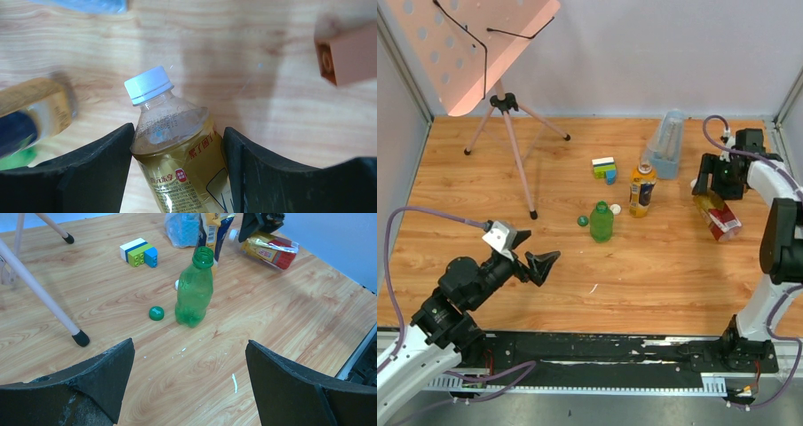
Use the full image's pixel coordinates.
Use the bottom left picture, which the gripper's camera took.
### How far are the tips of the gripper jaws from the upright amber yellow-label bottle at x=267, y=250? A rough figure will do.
444 mm.

